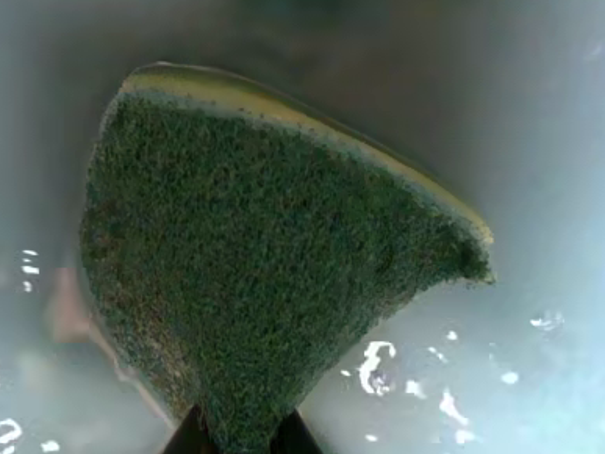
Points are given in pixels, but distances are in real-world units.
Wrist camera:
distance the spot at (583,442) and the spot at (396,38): Just about 8.5 cm.
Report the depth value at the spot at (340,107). 8.7 cm from the camera.
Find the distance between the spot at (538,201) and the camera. The camera is 9.3 cm from the spot at (538,201).
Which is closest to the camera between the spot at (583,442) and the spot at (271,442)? Looks like the spot at (271,442).
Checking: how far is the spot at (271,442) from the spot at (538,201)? About 6.1 cm, straight-line.
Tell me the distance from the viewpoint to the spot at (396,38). 8.4 cm.
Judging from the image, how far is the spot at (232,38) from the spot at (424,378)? My estimate is 7.1 cm.
